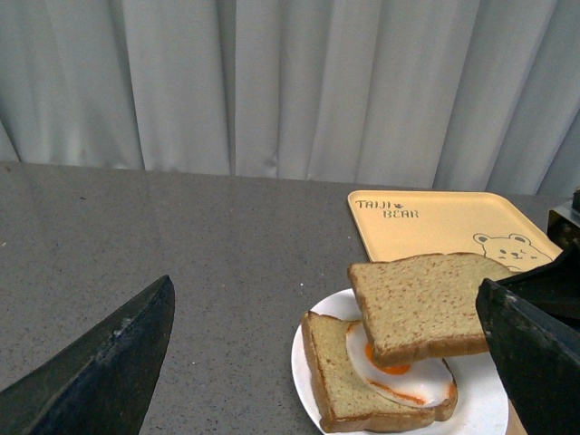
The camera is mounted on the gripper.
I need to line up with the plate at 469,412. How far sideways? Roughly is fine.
Looks like 6 inches right.

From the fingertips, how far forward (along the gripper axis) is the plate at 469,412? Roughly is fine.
I'd say 4 inches.

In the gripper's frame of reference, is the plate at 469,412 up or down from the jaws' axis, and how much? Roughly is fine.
Nudge it 9 inches down.

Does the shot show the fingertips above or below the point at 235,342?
The fingertips appear above the point at 235,342 in the shot.

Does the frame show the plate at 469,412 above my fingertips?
No.

